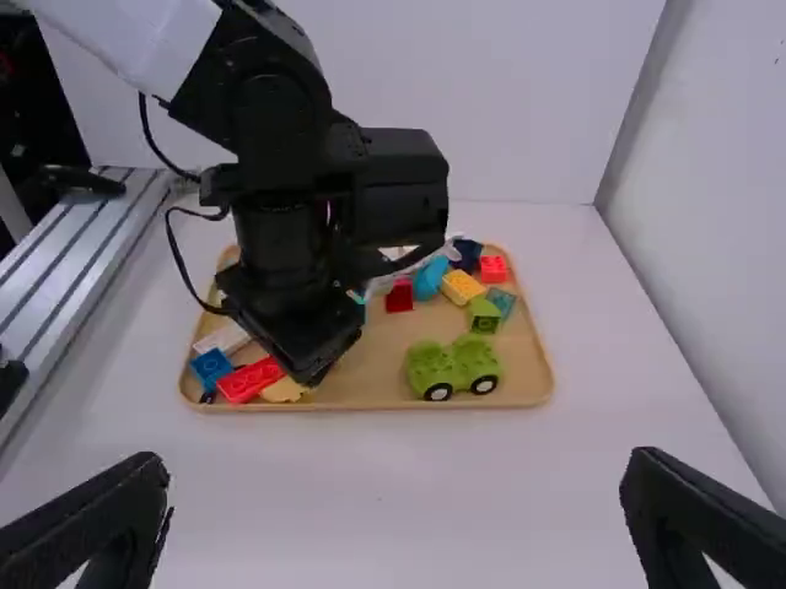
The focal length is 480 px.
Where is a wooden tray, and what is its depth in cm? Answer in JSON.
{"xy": [366, 379], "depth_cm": 49.9}
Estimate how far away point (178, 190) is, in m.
0.738
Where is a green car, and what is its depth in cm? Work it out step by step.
Position in the image: (440, 371)
Opposite edges: (406, 375), (497, 360)
Span in the image = sqrt((497 - 406)**2 + (375 - 360)**2) = 92 px
True span ~ 9.4 cm
Distance from the camera = focal length * true span / span in the image = 480 * 9.4 / 92 = 49.0 cm
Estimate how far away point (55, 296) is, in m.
0.516
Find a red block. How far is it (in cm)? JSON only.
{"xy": [241, 385], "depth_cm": 46.6}
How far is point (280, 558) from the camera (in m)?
0.369
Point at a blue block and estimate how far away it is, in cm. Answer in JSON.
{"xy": [211, 365], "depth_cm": 47.1}
